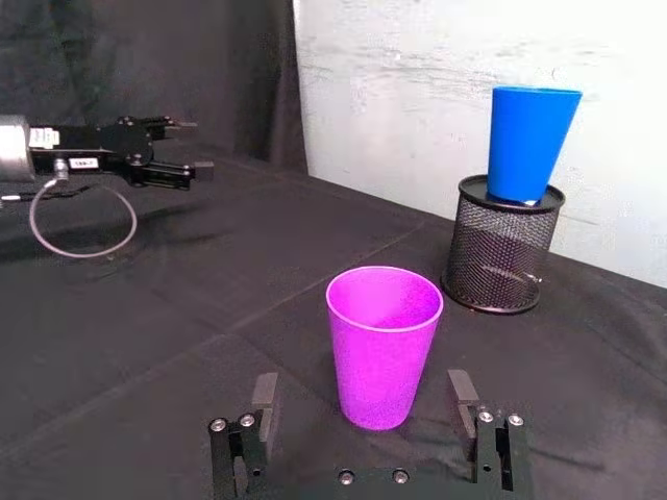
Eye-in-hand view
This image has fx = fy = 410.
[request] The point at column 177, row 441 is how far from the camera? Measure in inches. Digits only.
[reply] 9.2
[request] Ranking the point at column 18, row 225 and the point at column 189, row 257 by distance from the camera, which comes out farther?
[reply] point at column 18, row 225
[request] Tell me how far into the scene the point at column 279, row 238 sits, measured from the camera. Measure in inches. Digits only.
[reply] 18.8
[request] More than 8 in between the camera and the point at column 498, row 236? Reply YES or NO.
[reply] YES.
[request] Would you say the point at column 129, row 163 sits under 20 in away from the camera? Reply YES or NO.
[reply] YES.
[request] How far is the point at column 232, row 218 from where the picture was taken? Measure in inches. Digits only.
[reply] 20.7
